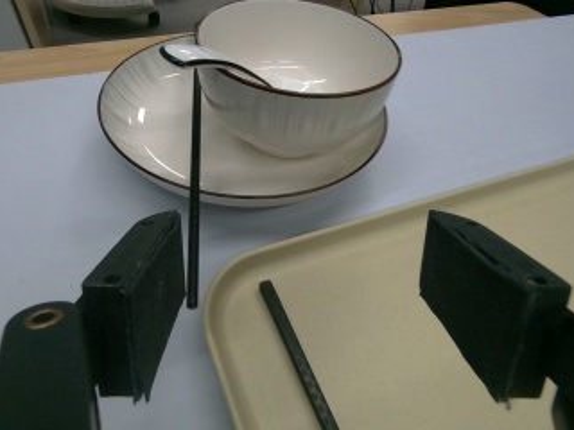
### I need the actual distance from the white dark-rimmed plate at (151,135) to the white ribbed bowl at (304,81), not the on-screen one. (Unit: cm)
10.7 centimetres

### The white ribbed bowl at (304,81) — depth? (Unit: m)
0.261 metres

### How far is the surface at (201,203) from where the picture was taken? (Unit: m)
0.225 metres

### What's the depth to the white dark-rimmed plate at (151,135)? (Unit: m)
0.246 metres

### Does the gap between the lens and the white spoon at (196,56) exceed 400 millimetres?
Nope

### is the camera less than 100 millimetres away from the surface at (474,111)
Nope

